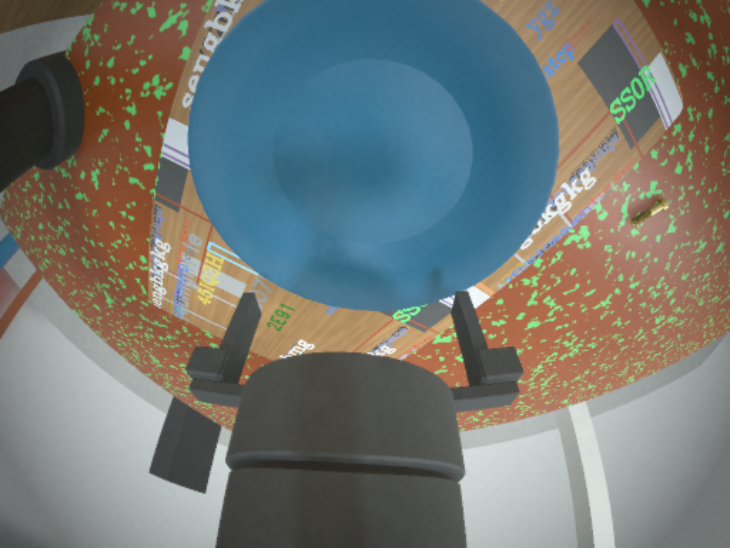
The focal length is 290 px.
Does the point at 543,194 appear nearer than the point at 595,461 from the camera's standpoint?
Yes

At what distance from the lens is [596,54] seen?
3.41 inches

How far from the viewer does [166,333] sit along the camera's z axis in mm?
281

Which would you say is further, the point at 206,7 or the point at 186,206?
the point at 186,206

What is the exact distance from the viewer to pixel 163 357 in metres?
0.327

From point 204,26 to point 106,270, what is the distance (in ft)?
0.831

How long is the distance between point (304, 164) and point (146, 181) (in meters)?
0.120

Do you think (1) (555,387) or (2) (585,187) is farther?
(1) (555,387)

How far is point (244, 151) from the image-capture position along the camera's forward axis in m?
0.132

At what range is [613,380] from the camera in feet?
1.110

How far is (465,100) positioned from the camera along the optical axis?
114 mm

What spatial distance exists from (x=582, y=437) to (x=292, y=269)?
123.8cm

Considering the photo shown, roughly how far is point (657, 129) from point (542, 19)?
0.109 meters

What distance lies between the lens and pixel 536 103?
98mm

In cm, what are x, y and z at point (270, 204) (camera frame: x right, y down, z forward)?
(-5.3, -3.9, 15.6)

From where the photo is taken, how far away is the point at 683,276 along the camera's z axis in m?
0.183

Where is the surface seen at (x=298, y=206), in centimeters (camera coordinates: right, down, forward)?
(-3.8, -3.9, 16.1)

